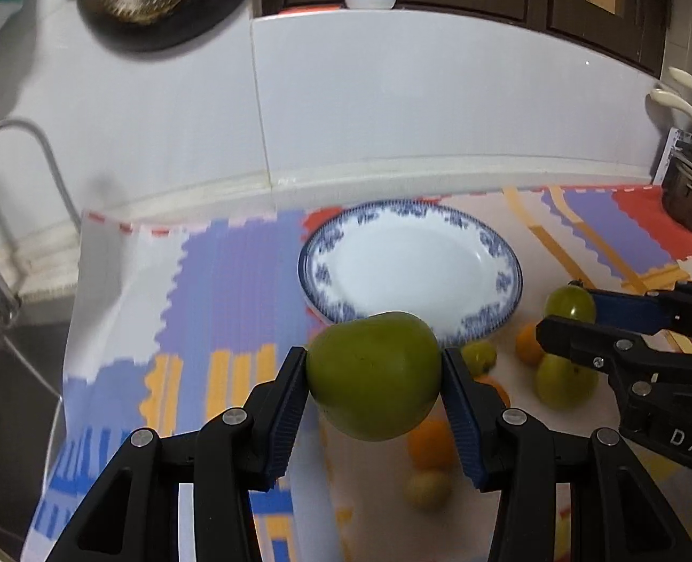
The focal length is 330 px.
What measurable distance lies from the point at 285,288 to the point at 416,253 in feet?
0.453

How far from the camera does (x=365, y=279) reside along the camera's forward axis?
0.310 meters

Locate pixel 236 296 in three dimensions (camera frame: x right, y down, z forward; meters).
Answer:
(-0.106, 0.015, 0.307)

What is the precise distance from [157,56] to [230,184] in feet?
0.617

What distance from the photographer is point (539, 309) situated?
27.1 cm

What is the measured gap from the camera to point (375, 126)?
1.159 ft

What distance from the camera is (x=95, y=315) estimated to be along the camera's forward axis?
0.283 metres

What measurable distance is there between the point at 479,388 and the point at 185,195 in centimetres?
39.8

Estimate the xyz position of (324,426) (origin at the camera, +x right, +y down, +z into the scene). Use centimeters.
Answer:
(-1.6, 10.0, 21.0)

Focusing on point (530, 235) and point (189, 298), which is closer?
point (189, 298)

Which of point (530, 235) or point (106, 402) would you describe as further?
point (530, 235)

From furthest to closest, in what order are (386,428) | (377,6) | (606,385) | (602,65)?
(602,65) → (377,6) → (606,385) → (386,428)

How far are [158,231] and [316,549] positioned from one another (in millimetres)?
381

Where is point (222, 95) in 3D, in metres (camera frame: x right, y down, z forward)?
(-0.140, -0.201, 0.301)

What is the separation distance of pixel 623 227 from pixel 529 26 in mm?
339

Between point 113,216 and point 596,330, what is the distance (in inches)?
19.81

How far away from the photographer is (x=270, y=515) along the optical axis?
16.3cm

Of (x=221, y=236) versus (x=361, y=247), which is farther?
(x=221, y=236)

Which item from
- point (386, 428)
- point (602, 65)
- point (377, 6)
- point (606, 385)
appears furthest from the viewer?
point (602, 65)

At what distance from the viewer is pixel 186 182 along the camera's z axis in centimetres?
36.3

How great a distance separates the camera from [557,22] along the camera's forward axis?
30.1 centimetres

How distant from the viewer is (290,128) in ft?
1.121

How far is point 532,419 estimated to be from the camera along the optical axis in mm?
69
